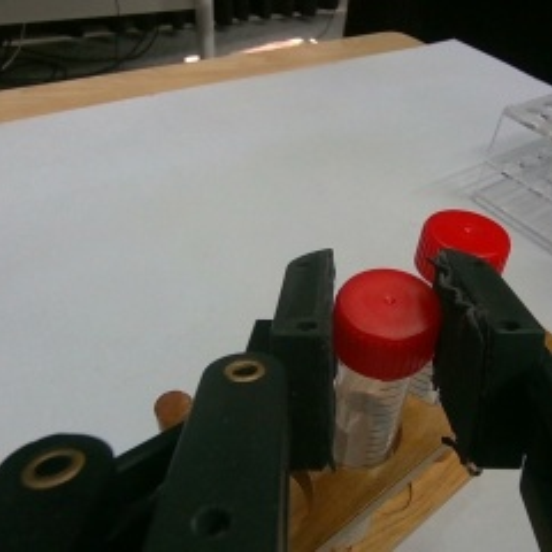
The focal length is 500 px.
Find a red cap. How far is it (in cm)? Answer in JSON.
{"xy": [387, 304], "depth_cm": 9.2}
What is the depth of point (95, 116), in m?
0.385
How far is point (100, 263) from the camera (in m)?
0.274
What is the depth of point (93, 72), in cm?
174.5
